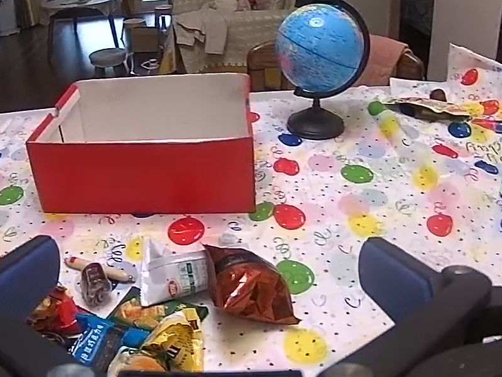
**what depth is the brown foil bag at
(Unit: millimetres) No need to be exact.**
382 millimetres

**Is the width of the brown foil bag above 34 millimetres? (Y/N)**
Y

